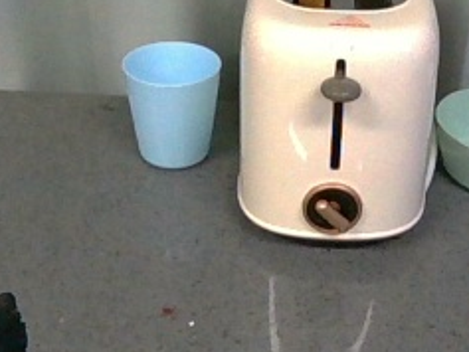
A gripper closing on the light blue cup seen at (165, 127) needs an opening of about 6.6 centimeters.
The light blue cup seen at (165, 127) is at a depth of 61.8 centimeters.
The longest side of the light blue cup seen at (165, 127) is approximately 10.6 centimeters.
